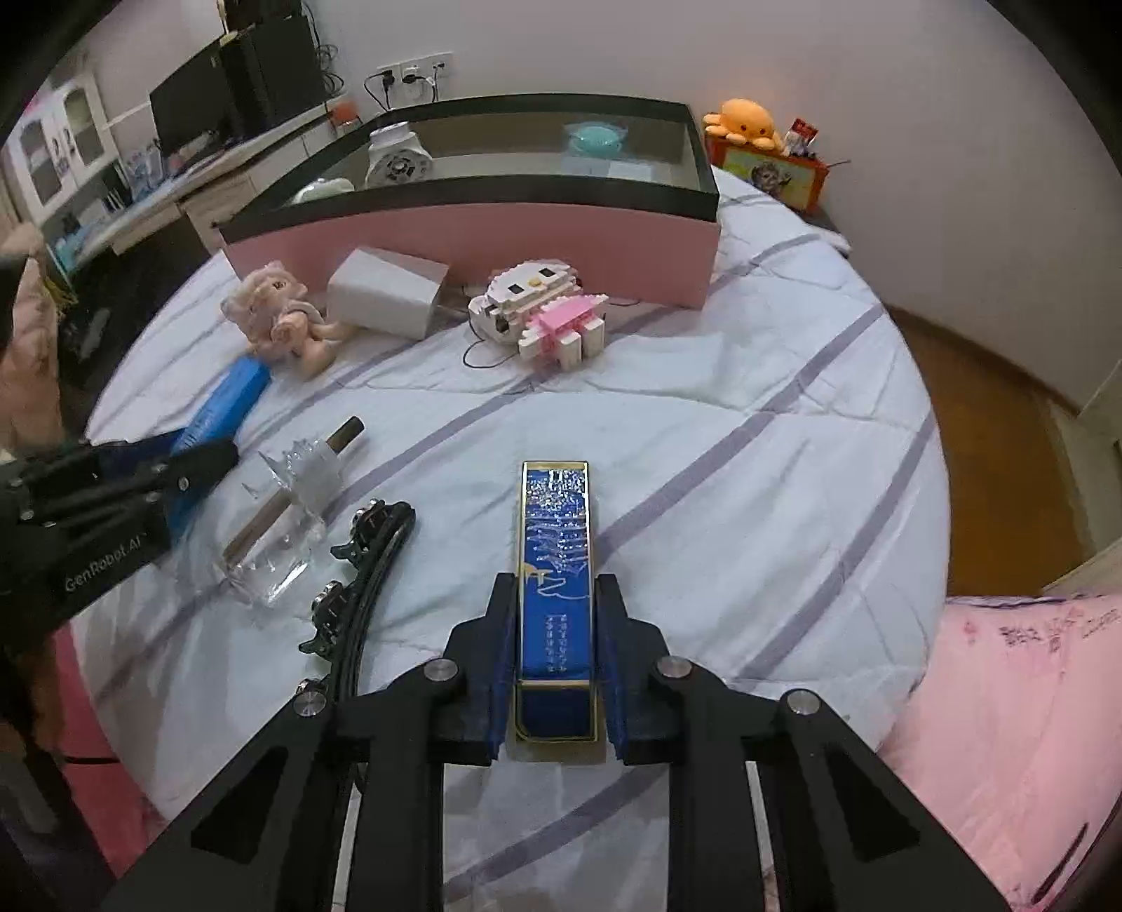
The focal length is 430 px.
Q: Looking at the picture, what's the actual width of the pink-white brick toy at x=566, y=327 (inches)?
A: About 1.2 in.
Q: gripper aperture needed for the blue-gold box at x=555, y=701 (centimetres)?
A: About 1.7 cm.
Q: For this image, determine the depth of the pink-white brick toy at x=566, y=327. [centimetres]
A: About 15.4 cm.
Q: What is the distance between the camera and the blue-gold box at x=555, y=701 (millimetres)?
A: About 91 mm.
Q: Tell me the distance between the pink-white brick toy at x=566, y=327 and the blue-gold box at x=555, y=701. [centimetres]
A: About 12.5 cm.
